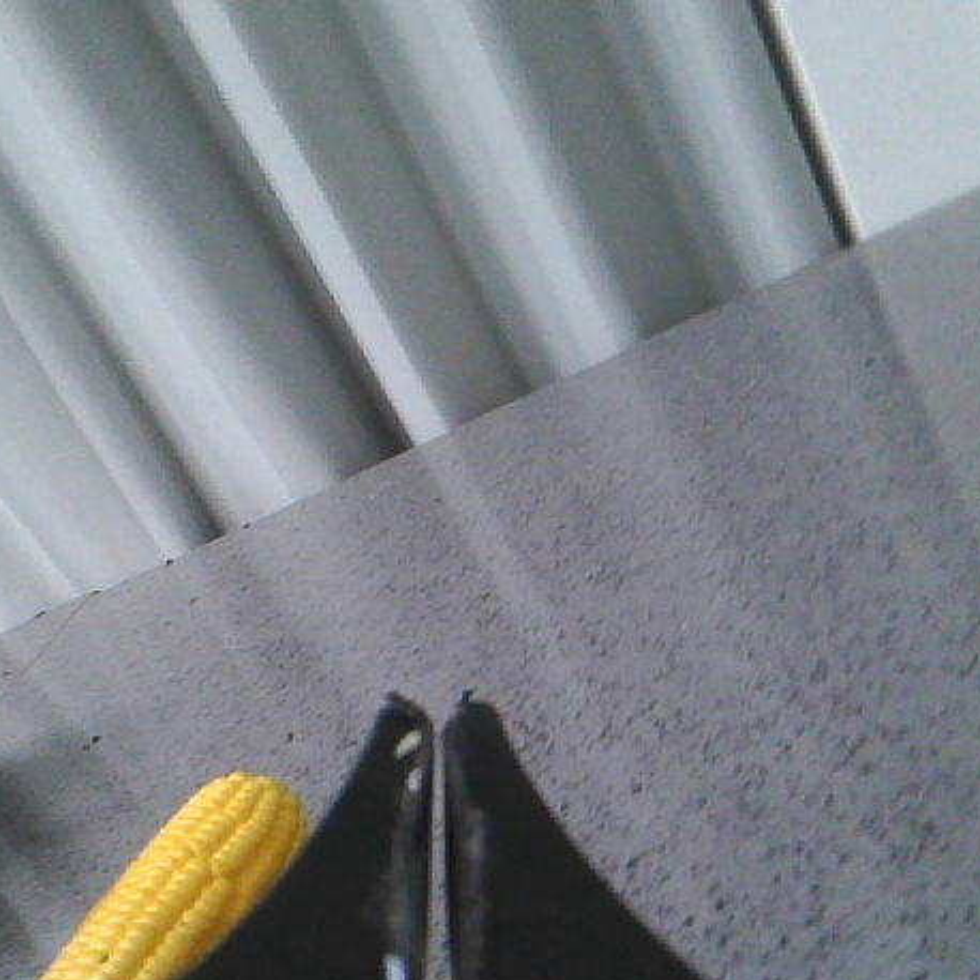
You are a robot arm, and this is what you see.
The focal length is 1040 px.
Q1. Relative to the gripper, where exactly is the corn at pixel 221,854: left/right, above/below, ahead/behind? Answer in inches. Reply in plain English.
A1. 2.1 inches to the left, 4.3 inches down and 4.7 inches forward in the gripper frame.

